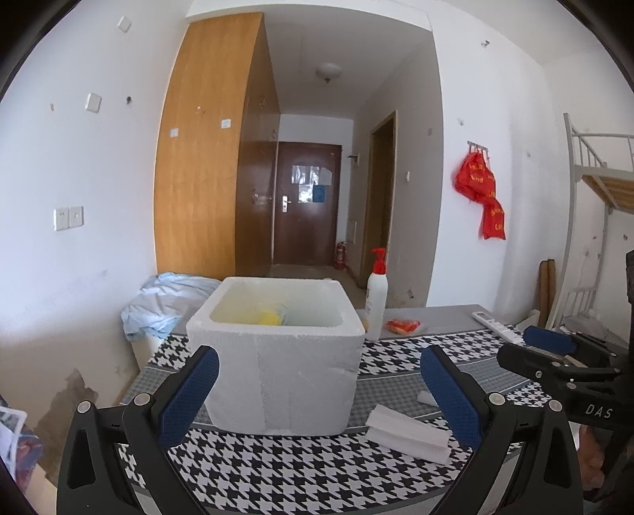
**Question:** Checking: how far is the point at (325, 140) from my camera right now? In inches, please.
**Answer:** Around 140.0 inches.

**Question:** Estimate the distance that separates the light blue cloth near (167, 301) and the point at (222, 386). In inches, please.
**Answer:** Around 45.6 inches.

**Question:** Is the light blue cloth near (167, 301) farther from the camera than the houndstooth cloth near (301, 472), or is it the other way around?
**Answer:** The light blue cloth.

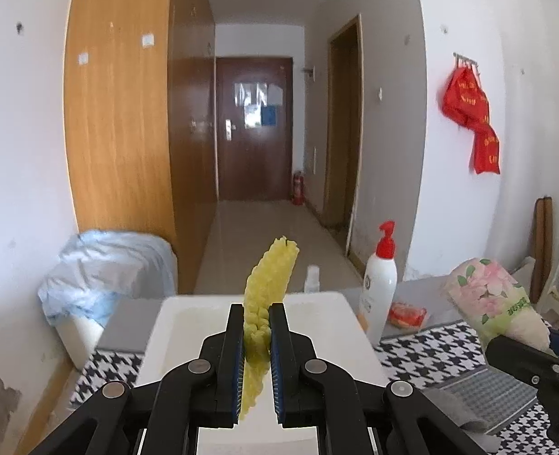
**Question:** Checking: how far is the white foam box near (181, 331) from my camera right now? In inches, please.
**Answer:** Around 8.9 inches.

**Question:** Estimate the distance that separates the point at (176, 83) and the point at (330, 183). In inches, please.
**Answer:** Around 76.3 inches.

**Question:** Is the point at (376, 212) farther from the camera than the point at (176, 83), or is it the other way around?
**Answer:** The point at (376, 212).

